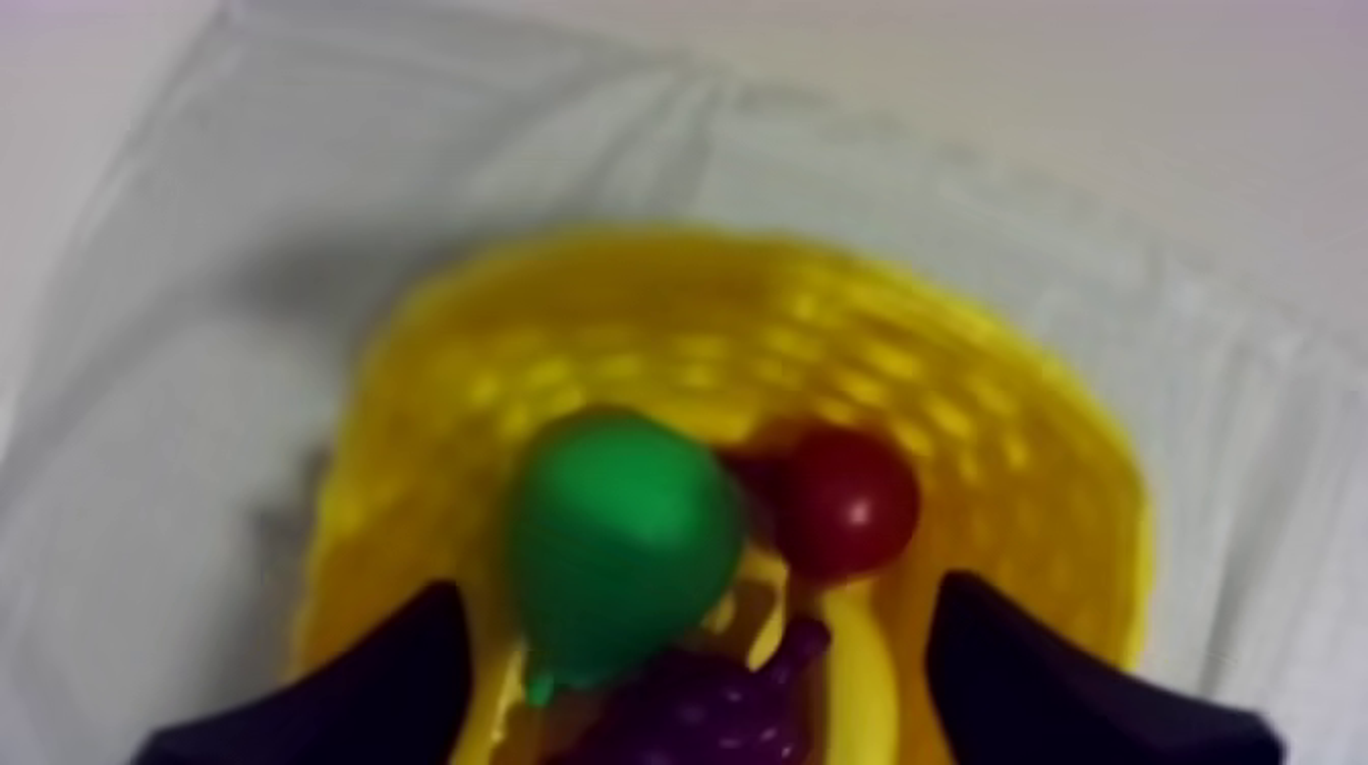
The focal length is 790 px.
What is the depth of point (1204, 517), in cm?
30.0
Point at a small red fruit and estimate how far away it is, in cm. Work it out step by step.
Location: (845, 503)
Endpoints: (824, 428), (861, 575)
Span in pixels = √((861 − 824)² + (575 − 428)²) = 152 px
Real span ≈ 4.6 cm
Distance from the camera = focal length × real span / span in pixels = 790 × 4.6 / 152 = 23.9 cm
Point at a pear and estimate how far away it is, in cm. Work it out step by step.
Location: (617, 534)
Endpoints: (603, 416), (644, 659)
Span in pixels = √((644 − 603)² + (659 − 416)²) = 246 px
Real span ≈ 6.8 cm
Distance from the camera = focal length × real span / span in pixels = 790 × 6.8 / 246 = 21.8 cm
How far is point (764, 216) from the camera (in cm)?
32.1
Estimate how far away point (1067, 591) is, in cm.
18.4
